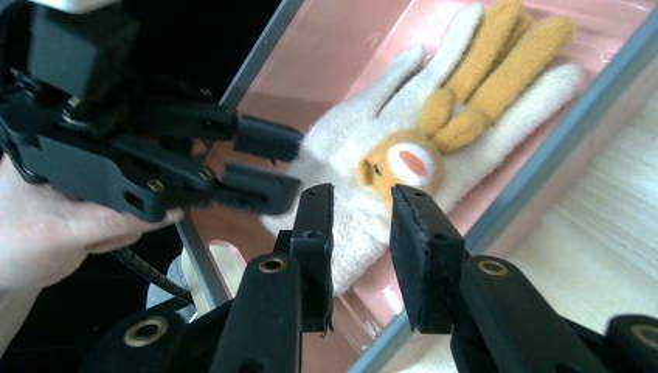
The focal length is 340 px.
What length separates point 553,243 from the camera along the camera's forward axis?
0.170 meters

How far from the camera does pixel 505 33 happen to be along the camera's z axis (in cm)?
18.3

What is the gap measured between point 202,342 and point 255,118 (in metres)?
0.163

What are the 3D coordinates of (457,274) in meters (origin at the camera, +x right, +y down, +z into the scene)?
(0.028, 0.019, 0.074)

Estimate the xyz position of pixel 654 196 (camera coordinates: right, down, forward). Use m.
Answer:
(0.147, 0.005, 0.151)

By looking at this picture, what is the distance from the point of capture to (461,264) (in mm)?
73

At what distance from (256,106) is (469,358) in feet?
0.730

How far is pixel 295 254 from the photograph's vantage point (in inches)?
2.89

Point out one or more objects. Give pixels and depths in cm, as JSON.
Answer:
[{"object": "glove", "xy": [365, 132], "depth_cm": 20.0}]

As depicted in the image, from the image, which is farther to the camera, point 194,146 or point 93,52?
point 194,146

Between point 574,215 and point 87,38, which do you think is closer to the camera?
point 87,38

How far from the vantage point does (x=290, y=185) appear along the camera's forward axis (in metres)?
0.168

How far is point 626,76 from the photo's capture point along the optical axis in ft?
0.330

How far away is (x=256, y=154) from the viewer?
0.212m

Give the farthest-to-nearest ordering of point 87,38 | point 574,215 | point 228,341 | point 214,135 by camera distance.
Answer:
point 214,135 → point 574,215 → point 87,38 → point 228,341

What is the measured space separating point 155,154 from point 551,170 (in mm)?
157

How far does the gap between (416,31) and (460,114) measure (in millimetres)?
112

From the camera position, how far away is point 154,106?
0.610 ft
